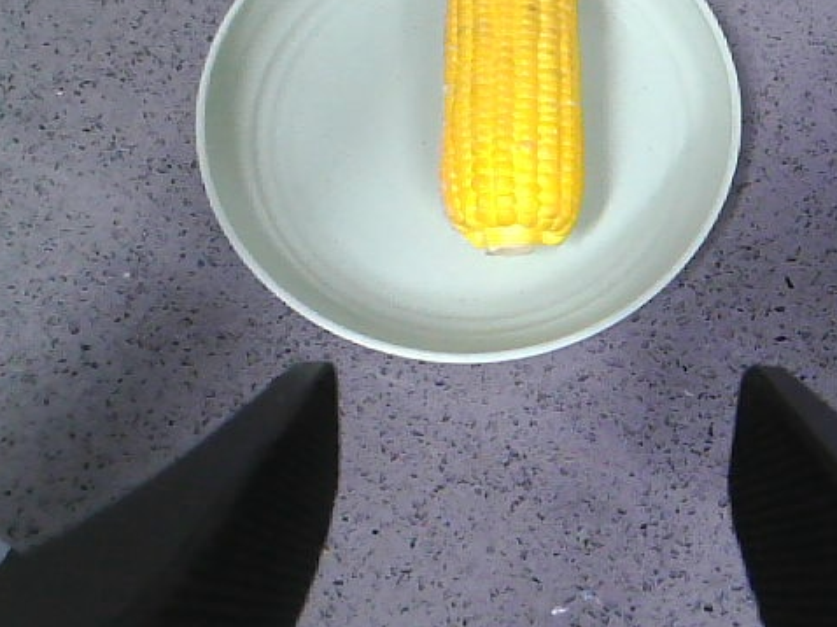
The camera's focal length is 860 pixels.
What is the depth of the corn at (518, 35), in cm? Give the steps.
Real span: about 4.6 cm
Edge pixels: (445, 35), (576, 35)
Span in pixels = 576 - 445 = 131 px
Depth = focal length * real span / span in pixels = 860 * 4.6 / 131 = 30.2 cm
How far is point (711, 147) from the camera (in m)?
0.309
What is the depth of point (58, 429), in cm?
28.3
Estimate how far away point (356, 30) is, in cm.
33.5
